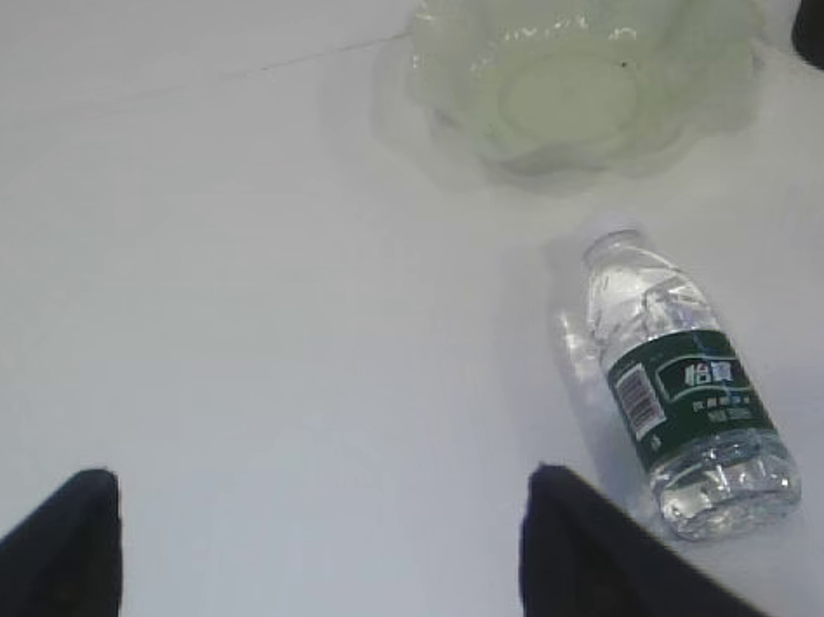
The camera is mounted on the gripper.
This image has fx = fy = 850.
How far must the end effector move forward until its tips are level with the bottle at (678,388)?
Still 0.254m.
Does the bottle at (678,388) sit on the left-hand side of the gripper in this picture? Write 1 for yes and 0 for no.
0
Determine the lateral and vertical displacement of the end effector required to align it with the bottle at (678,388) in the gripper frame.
Move 0.168m right and 0.105m down.
